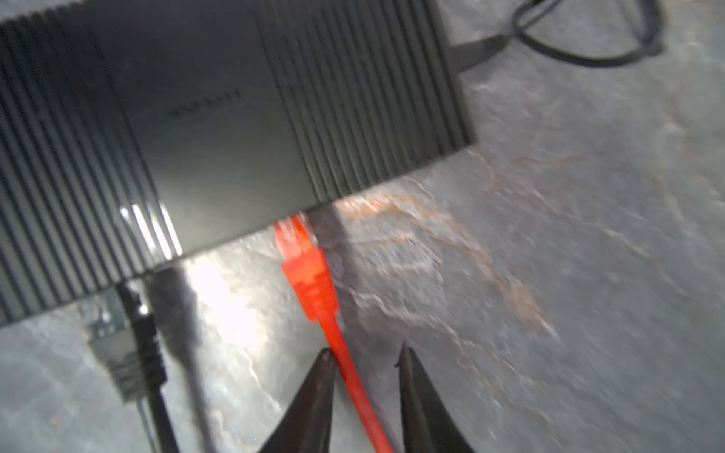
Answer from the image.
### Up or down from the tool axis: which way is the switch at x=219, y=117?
Up

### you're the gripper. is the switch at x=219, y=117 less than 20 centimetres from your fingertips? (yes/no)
Yes

